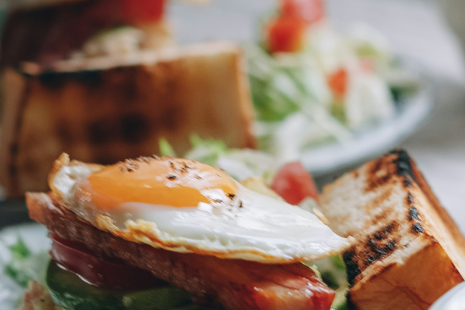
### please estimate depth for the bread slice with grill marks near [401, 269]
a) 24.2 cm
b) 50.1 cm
b

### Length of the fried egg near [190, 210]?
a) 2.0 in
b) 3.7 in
b

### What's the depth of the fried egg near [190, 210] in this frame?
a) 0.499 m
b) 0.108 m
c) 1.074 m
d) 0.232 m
a

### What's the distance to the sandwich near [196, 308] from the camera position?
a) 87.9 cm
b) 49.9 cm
b

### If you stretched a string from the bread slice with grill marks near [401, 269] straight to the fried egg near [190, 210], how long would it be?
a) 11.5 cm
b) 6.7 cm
b

